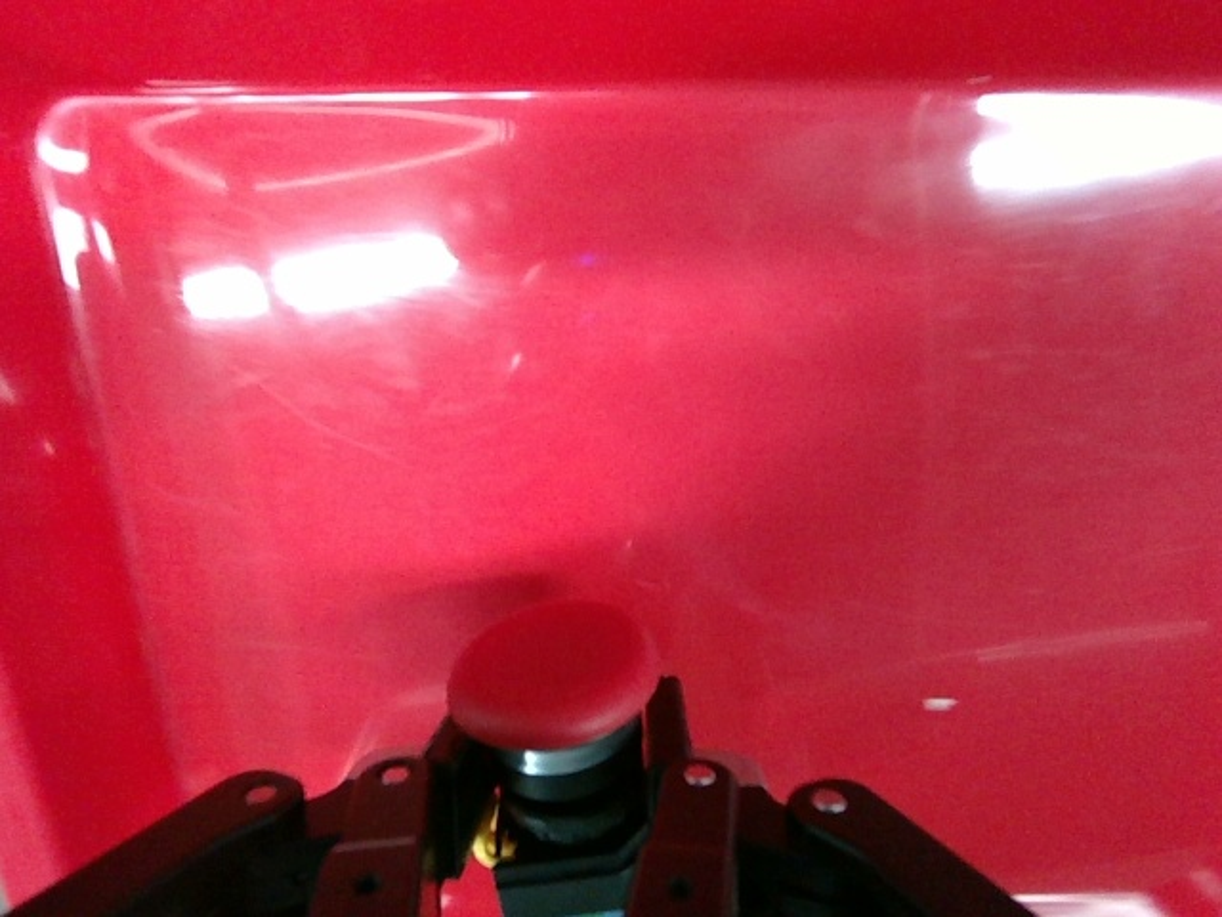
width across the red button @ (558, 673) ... 3.7 cm
